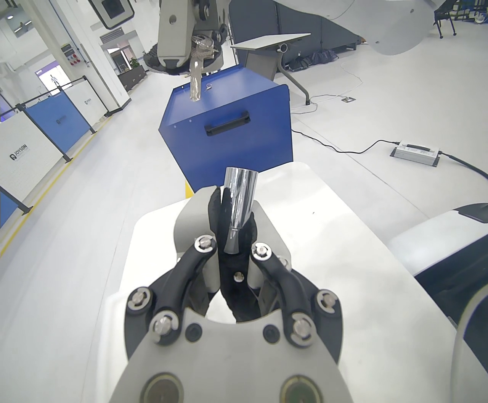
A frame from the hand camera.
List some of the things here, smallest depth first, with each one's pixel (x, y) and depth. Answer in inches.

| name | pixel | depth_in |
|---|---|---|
| blue metal box | [241, 118] | 21.1 |
| silver power adapter | [424, 155] | 46.1 |
| white folding table | [265, 54] | 81.8 |
| blue partition panel | [56, 115] | 133.1 |
| white partition panel | [83, 96] | 165.3 |

